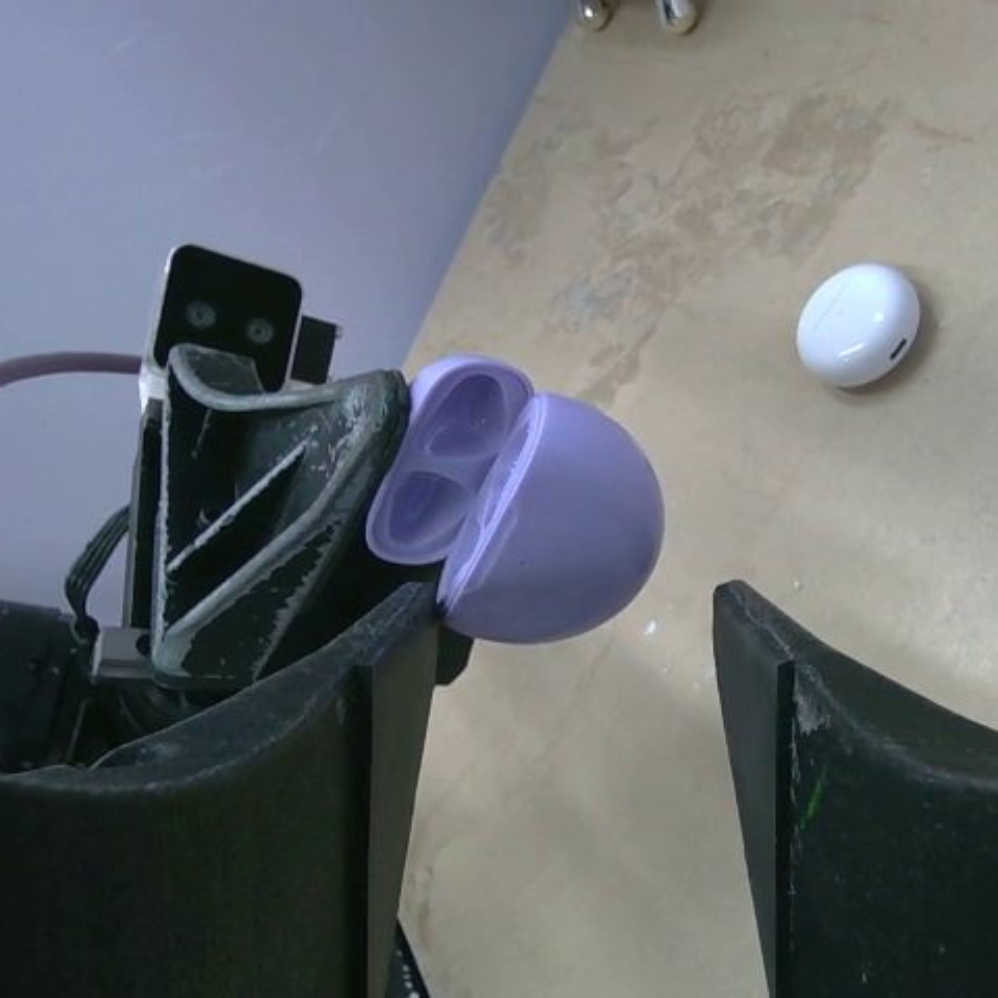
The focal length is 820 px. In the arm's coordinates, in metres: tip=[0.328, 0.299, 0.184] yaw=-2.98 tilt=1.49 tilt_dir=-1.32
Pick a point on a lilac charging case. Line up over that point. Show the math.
Lilac charging case: pixel (514, 487)
Spot straight below the gripper: (575, 596)
Error right in the picture ≈ 0.013 m (measured in the arm's xy plane; from this camera angle, the point appears left of the landing spot)
Error up in the picture ≈ 0.007 m
Picture right, in the arm's axes = (cos(yaw), sin(yaw)) = (cos(-2.98), sin(-2.98)) = (-0.987, -0.161)
Picture up, in the arm's axes = (-sin(yaw), cos(yaw)) = (0.161, -0.987)
Move = error right * picture right + error up * picture up = 0.013 * (-0.987, -0.161) + 0.007 * (0.161, -0.987) = (-0.012, -0.009) m
New position = tip + move = (0.328, 0.299) + (-0.012, -0.009) = (0.316, 0.290) m
Distance to move = sqrt((-0.012)^2 + (-0.009)^2) = 0.015 m
Already lined up (within 0.02 m)? 0.015 < 0.02, so yes
